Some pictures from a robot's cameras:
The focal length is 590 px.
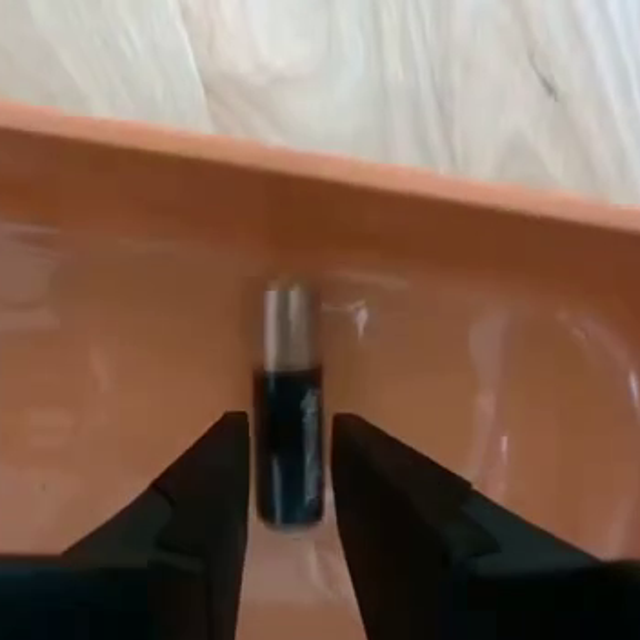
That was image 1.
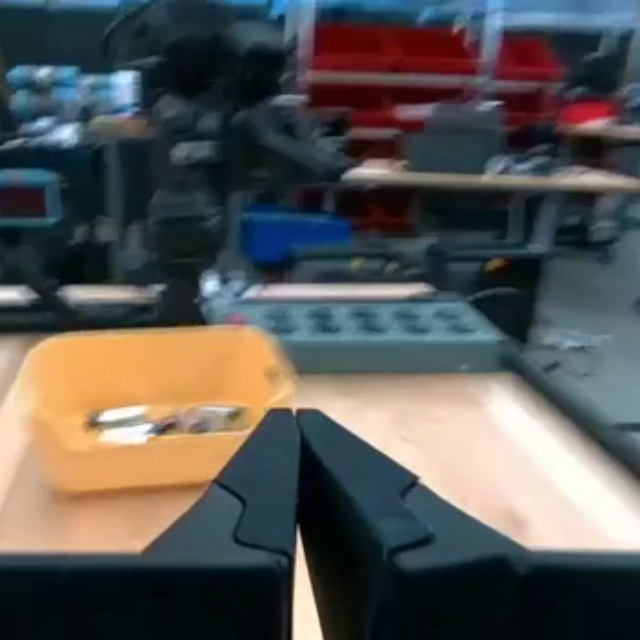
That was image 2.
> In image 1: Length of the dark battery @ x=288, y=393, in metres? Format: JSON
{"value_m": 0.049}
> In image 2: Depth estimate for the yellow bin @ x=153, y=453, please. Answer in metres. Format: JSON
{"value_m": 0.436}
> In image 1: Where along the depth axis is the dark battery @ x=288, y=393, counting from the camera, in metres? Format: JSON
{"value_m": 0.117}
